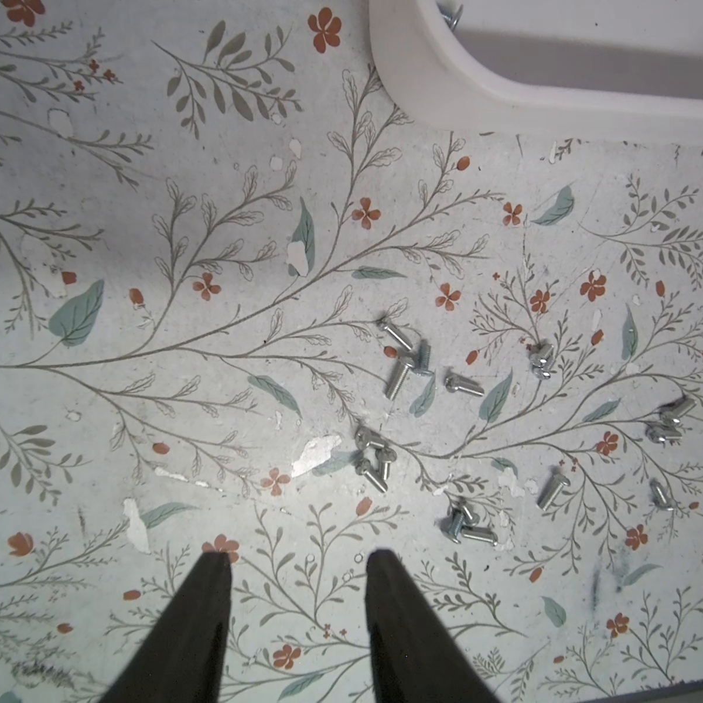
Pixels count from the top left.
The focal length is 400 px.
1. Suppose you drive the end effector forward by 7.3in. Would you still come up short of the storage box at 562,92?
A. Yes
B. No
B.
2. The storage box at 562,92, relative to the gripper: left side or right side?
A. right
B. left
A.
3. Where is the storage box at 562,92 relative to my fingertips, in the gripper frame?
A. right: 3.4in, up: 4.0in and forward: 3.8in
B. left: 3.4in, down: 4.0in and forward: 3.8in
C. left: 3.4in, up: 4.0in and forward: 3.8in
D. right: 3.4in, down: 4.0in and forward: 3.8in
A.
